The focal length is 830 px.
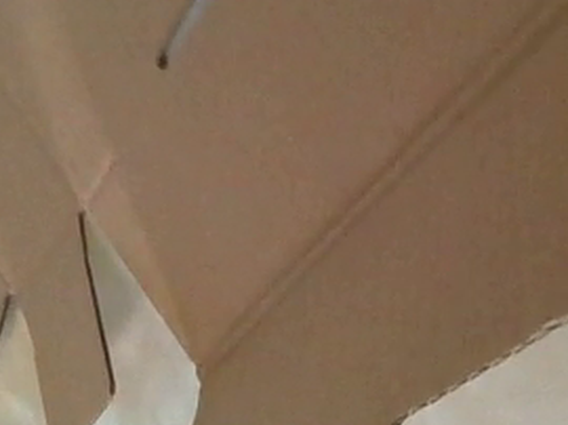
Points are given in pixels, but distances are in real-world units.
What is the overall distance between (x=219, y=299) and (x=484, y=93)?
9.1 cm

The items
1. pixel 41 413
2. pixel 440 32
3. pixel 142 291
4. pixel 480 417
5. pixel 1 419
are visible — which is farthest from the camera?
pixel 1 419

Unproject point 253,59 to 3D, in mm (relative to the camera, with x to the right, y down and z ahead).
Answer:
(-6, -30, 164)

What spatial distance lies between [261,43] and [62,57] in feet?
0.225

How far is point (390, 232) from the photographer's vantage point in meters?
0.145

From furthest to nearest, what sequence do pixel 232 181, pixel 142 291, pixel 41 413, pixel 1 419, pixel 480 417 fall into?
pixel 1 419 > pixel 41 413 > pixel 142 291 > pixel 232 181 > pixel 480 417

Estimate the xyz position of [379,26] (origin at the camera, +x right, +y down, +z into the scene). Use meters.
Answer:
(0.017, -0.032, 0.141)

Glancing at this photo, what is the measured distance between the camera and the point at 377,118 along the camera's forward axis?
0.484ft

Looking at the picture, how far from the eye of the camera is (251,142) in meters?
0.172

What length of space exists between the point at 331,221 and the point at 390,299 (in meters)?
0.034

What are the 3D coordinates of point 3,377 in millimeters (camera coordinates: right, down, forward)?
(-92, 55, 295)

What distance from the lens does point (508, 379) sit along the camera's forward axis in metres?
0.146

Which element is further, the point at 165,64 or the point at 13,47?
the point at 13,47

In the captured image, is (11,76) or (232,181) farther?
(11,76)

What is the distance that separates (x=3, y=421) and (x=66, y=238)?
0.340 ft

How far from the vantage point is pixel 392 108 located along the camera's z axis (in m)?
0.144

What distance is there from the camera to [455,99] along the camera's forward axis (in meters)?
0.135

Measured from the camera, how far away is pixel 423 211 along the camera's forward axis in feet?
0.448

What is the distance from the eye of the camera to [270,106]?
16.5 cm

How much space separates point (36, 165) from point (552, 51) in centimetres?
15.6

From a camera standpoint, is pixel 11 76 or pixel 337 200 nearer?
pixel 337 200

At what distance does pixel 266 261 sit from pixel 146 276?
0.046 metres

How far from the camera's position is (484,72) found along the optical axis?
129 millimetres
